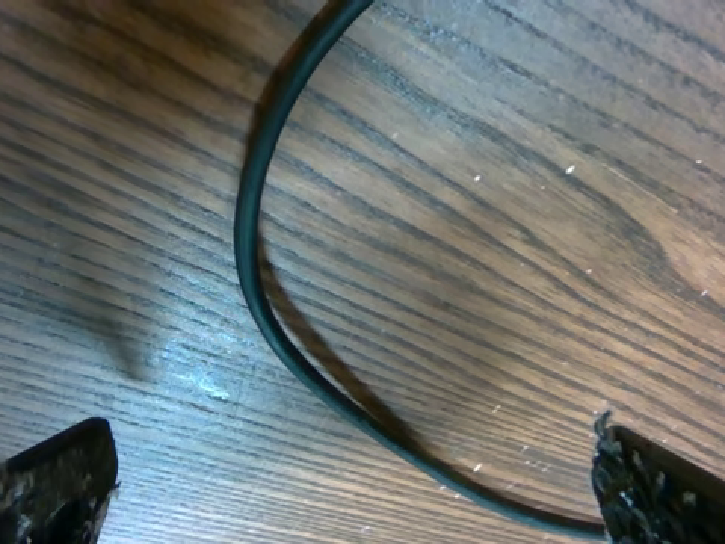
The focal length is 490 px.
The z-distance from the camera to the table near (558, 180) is 100 mm.
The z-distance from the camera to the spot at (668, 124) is 98 mm.
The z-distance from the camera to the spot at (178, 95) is 81 mm.
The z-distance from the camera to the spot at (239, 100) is 83 mm.
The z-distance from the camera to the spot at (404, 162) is 93 mm.
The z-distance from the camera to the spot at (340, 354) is 113 mm.
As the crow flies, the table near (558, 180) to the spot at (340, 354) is 60 mm.
